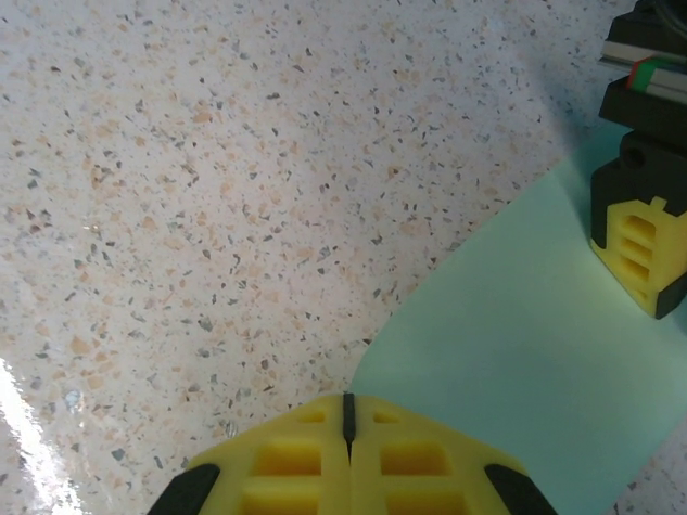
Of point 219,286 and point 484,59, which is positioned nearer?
point 219,286

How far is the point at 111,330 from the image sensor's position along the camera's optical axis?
0.382ft

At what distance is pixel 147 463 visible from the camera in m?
0.111

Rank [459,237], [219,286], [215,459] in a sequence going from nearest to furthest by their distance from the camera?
[215,459]
[219,286]
[459,237]

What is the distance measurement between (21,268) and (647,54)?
172mm

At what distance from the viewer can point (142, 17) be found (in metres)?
0.137

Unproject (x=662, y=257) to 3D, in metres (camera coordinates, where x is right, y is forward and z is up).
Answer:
(0.098, 0.128, 0.000)

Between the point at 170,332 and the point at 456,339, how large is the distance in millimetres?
88

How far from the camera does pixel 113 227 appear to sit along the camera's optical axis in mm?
122

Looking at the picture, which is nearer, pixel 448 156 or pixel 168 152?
pixel 168 152

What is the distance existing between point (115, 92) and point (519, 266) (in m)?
0.144

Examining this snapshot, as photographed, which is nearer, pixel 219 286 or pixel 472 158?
pixel 219 286

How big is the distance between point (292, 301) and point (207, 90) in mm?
74

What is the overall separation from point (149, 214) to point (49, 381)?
52 millimetres

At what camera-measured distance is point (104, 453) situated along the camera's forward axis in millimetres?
110

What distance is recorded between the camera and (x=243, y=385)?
0.397ft

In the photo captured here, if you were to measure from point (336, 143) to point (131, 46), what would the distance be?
0.072 m

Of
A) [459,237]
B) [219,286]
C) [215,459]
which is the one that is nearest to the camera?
[215,459]

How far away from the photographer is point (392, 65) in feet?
0.508

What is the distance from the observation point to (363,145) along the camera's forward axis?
14.5cm

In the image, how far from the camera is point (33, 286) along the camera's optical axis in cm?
11.4

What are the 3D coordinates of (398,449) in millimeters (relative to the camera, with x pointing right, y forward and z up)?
(9, 69, -32)

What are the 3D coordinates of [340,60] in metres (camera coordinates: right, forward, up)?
(-0.001, 0.150, 0.070)
